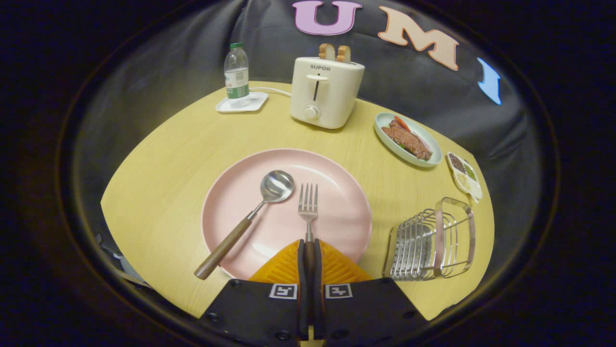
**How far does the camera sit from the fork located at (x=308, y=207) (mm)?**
Maybe 206mm.

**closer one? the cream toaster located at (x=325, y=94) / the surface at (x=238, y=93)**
The cream toaster located at (x=325, y=94) is in front.

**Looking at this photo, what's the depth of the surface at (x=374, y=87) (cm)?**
About 49.0cm.

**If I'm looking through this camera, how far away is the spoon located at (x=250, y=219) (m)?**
Roughly 0.167m from the viewpoint.

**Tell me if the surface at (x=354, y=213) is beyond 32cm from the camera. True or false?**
false

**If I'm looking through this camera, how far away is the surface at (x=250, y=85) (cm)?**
Depth: 48.6cm.

